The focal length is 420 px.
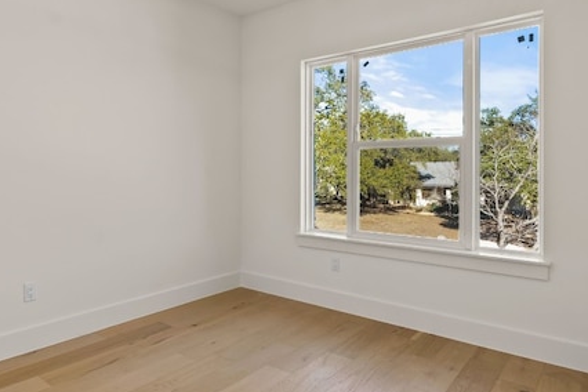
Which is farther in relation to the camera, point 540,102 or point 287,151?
point 287,151

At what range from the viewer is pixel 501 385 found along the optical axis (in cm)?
238

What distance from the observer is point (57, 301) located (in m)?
2.80

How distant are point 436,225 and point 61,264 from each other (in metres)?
2.66

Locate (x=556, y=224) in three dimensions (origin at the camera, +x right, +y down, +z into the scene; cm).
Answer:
(156, 17, 264)

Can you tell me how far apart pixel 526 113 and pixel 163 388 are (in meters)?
2.75

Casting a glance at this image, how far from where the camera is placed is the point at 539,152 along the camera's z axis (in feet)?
8.96

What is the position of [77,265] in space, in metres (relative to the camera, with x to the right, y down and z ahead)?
(-1.52, 0.49, 2.90)

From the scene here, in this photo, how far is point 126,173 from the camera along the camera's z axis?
10.4 ft

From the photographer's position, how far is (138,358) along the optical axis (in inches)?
102

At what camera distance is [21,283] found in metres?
2.61

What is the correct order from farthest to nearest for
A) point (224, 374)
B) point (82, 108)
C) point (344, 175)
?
point (344, 175) → point (82, 108) → point (224, 374)

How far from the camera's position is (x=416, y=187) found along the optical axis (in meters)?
3.27

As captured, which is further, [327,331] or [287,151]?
[287,151]

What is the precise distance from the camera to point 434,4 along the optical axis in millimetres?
3031

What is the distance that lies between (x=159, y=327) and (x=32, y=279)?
0.92 m

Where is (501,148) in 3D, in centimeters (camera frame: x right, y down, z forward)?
(138, -32, 291)

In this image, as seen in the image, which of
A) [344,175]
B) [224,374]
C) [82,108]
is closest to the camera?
[224,374]

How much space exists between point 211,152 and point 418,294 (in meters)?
2.13

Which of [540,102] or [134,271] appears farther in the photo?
[134,271]

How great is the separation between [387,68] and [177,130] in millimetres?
1795

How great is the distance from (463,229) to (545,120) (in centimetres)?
87

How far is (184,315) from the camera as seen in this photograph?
3.36 meters
